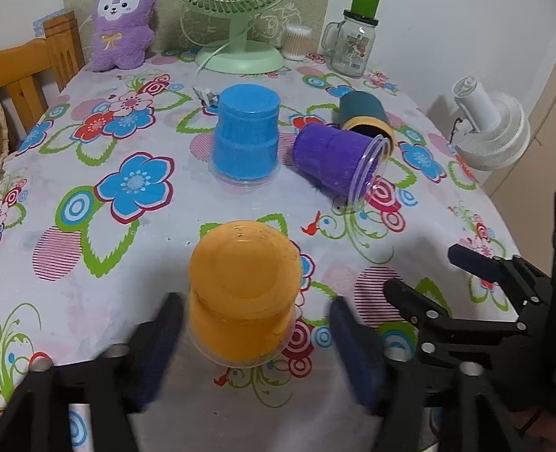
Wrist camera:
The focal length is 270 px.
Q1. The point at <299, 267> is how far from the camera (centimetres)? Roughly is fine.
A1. 13 centimetres

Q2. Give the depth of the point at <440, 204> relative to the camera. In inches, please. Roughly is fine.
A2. 12 inches

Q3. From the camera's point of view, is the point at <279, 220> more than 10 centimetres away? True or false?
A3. true

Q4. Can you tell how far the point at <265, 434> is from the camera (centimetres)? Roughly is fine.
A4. 14 centimetres

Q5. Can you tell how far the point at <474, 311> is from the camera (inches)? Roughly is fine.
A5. 9 inches

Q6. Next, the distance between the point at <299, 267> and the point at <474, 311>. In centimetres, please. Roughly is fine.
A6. 23 centimetres

